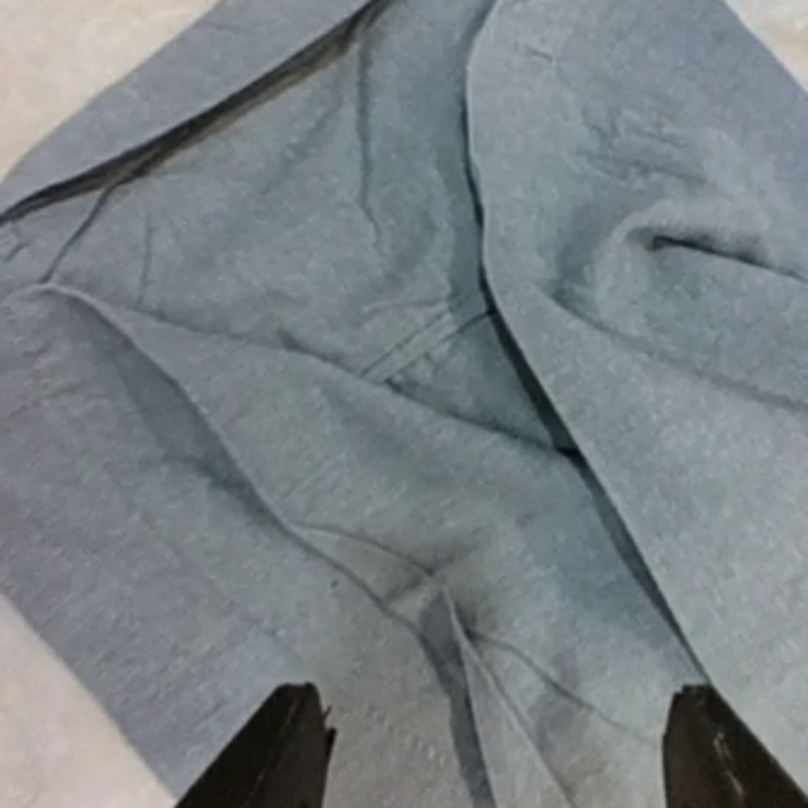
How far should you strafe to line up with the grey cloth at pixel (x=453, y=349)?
To be in line with the grey cloth, the fingertips should slide 1.1 cm left.
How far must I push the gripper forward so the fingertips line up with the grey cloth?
Looking down the gripper's axis, the fingertips are behind the grey cloth by 12.4 cm.
